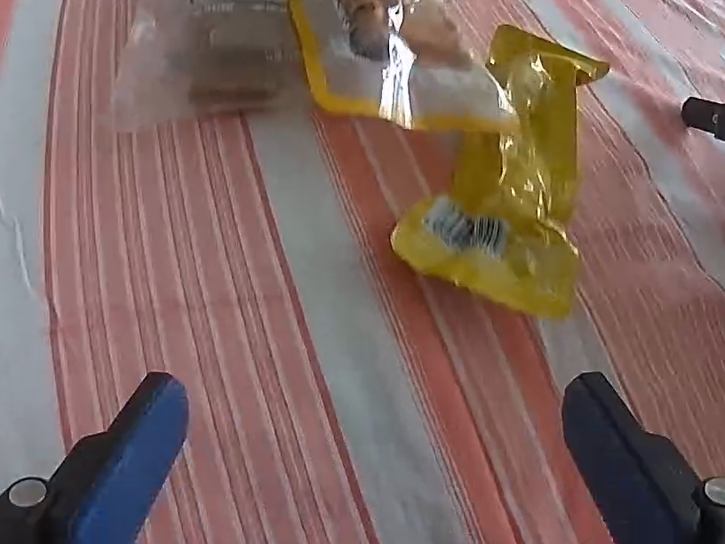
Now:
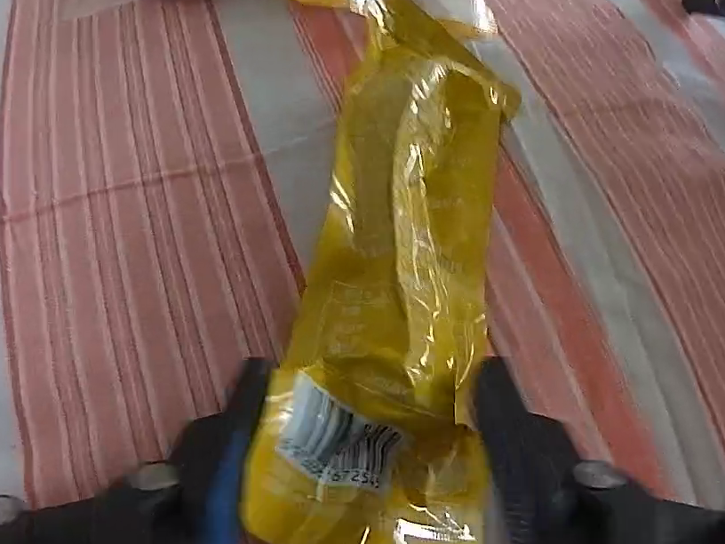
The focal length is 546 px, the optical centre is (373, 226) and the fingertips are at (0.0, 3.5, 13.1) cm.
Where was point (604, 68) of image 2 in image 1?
[603, 193]
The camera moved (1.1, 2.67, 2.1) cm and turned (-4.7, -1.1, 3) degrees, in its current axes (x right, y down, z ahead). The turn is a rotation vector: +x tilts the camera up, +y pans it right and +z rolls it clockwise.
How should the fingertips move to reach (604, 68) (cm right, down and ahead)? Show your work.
Match in image 1: (603, 193)
Lens distortion: too large to triangulate
Estimated depth ≈ 20.1 cm
Right of the camera ≈ 9.4 cm
Down from the camera ≈ -6.4 cm
From the fingertips = (right, down, depth) - fingertips = (9.4, -6.4, 20.1) - (0.0, 3.5, 13.1) = (9.4, -9.9, 7.0) cm
Between the fingers? no
